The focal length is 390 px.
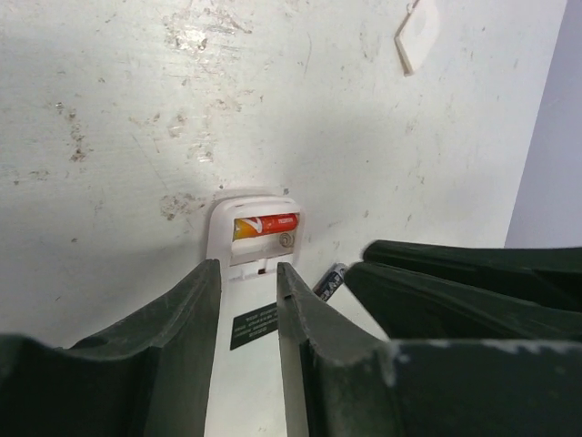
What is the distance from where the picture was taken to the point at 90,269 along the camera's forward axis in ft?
0.45

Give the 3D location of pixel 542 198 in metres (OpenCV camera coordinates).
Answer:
(0.421, -0.034, 0.690)

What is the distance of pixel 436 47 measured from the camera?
1.000 ft

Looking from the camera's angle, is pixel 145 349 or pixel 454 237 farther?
pixel 454 237

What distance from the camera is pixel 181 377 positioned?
0.261 feet

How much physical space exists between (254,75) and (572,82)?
665 millimetres

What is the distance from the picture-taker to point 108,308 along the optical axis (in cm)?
14.6

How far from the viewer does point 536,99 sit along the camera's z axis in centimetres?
59.4

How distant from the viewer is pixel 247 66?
0.557 feet

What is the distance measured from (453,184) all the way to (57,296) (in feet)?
1.24

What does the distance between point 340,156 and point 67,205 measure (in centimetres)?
16.0

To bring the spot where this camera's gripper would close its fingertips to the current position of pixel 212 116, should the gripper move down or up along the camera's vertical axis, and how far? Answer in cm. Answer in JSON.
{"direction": "up", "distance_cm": 6.1}

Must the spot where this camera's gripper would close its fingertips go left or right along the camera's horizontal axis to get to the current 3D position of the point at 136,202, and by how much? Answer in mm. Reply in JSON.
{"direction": "left", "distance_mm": 42}

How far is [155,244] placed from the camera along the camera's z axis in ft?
0.51

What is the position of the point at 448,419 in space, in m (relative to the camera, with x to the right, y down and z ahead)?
(0.012, 0.015, 0.030)

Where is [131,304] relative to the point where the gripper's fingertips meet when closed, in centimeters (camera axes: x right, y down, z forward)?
(-4.8, 1.6, 0.5)

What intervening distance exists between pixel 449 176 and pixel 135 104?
33.5 cm

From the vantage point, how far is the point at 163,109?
143 millimetres

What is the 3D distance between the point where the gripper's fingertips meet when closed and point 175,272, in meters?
0.04

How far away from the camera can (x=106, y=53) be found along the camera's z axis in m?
0.12

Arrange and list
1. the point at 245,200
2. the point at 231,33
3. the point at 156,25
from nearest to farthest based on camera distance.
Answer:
the point at 156,25 < the point at 231,33 < the point at 245,200

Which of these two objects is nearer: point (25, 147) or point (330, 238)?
point (25, 147)

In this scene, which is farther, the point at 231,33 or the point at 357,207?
the point at 357,207

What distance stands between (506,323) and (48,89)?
154 millimetres

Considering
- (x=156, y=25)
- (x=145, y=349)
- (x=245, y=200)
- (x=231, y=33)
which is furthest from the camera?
(x=245, y=200)

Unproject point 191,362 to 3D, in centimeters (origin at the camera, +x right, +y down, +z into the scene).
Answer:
(-2.3, 3.4, 9.0)

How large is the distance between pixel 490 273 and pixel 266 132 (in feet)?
0.36
